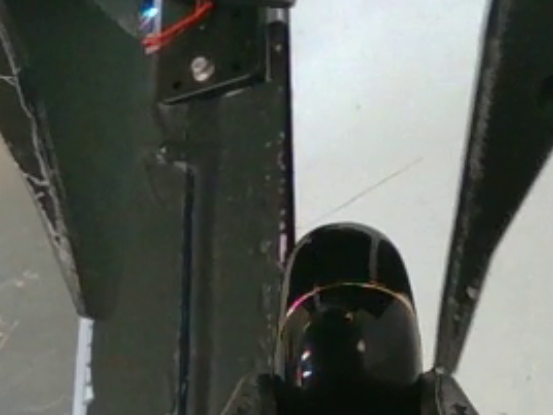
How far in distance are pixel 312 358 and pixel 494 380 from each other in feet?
0.93

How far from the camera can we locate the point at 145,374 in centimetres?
47.1

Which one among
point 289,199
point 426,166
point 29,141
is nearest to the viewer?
point 29,141

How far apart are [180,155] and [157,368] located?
13.0 centimetres

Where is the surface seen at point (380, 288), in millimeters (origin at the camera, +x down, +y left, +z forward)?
(12, -16, 134)

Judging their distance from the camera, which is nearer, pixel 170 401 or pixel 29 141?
pixel 29 141

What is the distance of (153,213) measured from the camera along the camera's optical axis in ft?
1.70

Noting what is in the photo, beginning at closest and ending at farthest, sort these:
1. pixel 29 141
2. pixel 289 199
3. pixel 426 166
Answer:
pixel 29 141, pixel 426 166, pixel 289 199

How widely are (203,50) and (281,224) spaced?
0.14 m

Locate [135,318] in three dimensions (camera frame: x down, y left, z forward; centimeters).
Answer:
(6.2, 7.6, 49.0)

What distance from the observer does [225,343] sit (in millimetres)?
460

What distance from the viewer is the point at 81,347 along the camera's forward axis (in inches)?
19.69

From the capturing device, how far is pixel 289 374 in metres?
0.13

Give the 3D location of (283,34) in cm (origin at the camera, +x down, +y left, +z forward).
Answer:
(-10.1, -0.6, 53.8)

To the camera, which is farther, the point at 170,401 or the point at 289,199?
the point at 289,199

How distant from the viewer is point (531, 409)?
1.231 ft

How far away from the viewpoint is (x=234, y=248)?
1.588 ft

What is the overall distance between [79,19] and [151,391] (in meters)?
0.31

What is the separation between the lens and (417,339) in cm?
13.2

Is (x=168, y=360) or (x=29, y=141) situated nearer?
(x=29, y=141)

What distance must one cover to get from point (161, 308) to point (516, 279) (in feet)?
0.63

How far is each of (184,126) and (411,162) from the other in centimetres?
14.9

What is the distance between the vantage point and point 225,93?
53.7cm
